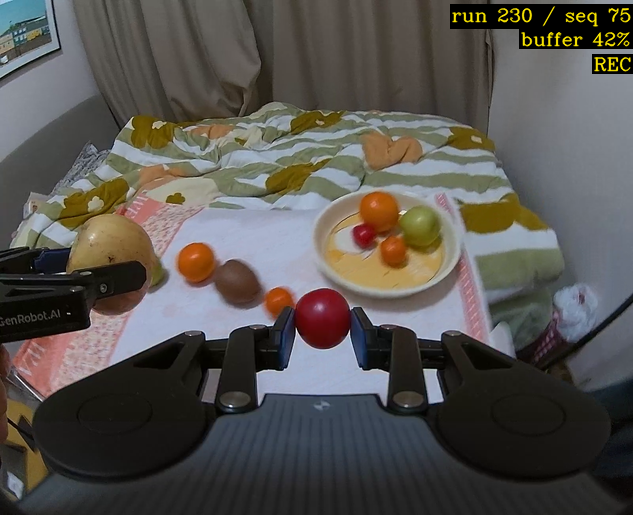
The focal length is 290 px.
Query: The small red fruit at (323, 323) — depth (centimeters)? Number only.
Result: 12.9
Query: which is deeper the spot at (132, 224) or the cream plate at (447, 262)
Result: cream plate at (447, 262)
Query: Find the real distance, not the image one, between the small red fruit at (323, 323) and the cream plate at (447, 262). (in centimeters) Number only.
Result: 27.0
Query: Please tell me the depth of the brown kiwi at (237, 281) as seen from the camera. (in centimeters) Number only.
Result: 34.4
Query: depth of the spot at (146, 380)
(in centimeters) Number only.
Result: 5.7
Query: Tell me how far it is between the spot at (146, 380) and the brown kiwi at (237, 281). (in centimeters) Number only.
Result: 29.2
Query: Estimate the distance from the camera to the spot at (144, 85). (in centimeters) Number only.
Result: 127.4
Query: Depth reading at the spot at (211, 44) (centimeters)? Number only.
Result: 109.0
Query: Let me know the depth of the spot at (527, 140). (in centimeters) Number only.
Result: 84.1
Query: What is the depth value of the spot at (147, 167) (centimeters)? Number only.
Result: 98.1
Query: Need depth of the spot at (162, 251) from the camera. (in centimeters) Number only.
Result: 44.8
